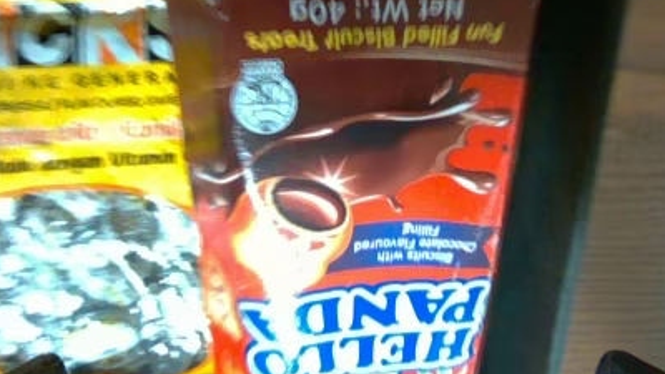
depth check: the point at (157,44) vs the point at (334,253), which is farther the point at (157,44)
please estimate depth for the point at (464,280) 120 mm
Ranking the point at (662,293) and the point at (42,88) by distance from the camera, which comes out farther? the point at (662,293)
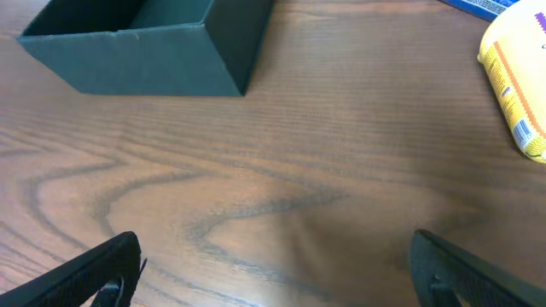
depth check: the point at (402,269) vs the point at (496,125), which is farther the point at (496,125)
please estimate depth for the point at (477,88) 198 mm
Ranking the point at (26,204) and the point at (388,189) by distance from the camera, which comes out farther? the point at (26,204)
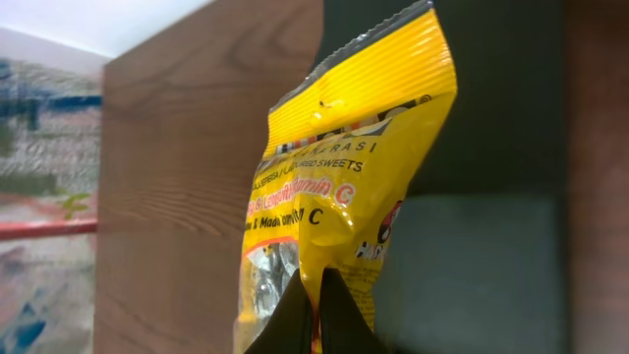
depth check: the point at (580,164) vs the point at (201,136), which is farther the point at (201,136)
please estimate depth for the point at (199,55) 499 mm
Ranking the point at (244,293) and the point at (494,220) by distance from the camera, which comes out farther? the point at (494,220)
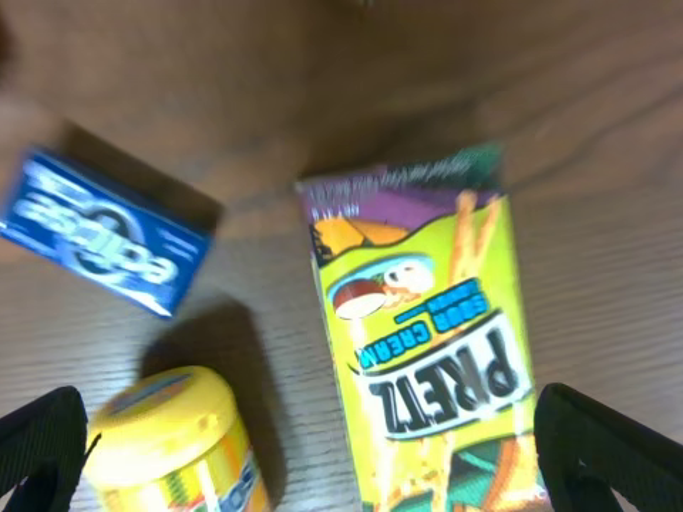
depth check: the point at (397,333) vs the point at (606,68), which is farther the point at (606,68)
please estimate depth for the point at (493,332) 180 mm
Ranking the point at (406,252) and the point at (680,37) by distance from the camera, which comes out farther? the point at (680,37)
